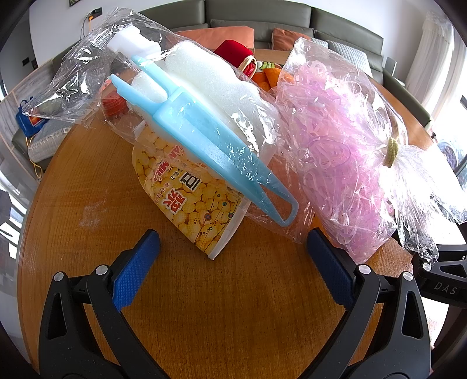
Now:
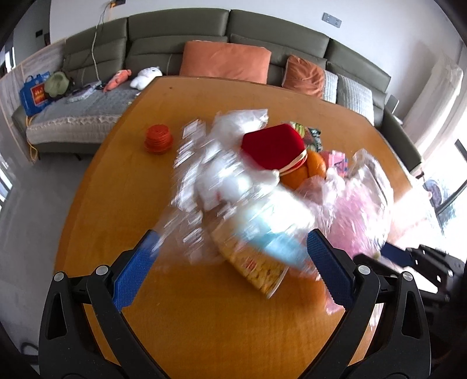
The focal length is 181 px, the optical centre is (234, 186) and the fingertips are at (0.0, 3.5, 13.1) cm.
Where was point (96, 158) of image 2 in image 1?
[65, 138]
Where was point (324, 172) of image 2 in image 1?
[290, 80]
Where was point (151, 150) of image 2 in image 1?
[110, 113]
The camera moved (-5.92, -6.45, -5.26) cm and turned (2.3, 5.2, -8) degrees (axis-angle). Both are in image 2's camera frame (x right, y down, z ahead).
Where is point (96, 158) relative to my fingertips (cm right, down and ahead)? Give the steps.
Same point in image 1: (65, 138)
Lens distortion: too large to triangulate
Estimated depth ≈ 21.6 cm
Right of the camera ≈ -21.2 cm
Down from the camera ≈ -4.2 cm
From the fingertips = (right, down, depth) - fingertips = (-21.2, -4.2, 21.6) - (0.0, 3.5, 13.1) = (-21.2, -7.7, 8.5) cm
Is that point where the fingertips would close? no
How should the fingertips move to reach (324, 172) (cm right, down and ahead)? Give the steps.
Same point in image 1: (290, 80)
Lens distortion: too large to triangulate
Estimated depth ≈ 19.6 cm
Right of the camera ≈ 10.7 cm
Down from the camera ≈ -1.6 cm
From the fingertips = (right, down, depth) - fingertips = (10.7, -1.6, 19.6) - (0.0, 3.5, 13.1) = (10.7, -5.1, 6.5) cm
Is that point where the fingertips would close? no
